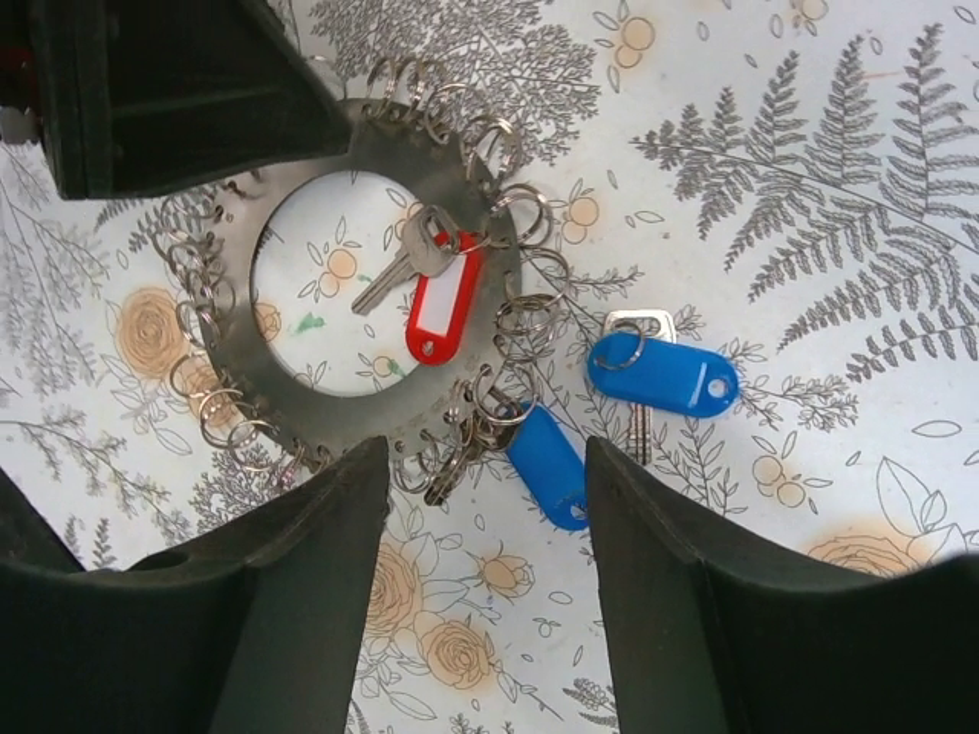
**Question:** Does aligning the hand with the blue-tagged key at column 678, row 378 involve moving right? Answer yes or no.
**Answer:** Yes.

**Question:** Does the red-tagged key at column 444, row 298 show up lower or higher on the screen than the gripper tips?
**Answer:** In the image, the red-tagged key at column 444, row 298 appears higher than the gripper tips.

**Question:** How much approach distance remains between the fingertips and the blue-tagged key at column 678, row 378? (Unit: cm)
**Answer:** Still 4.4 cm.

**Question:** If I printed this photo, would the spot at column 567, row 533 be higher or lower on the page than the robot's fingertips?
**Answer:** The spot at column 567, row 533 is lower in the photo.

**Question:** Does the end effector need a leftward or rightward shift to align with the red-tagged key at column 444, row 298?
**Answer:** Left, I think.

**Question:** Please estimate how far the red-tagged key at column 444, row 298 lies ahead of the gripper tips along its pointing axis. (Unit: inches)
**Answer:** 3.0 in more.

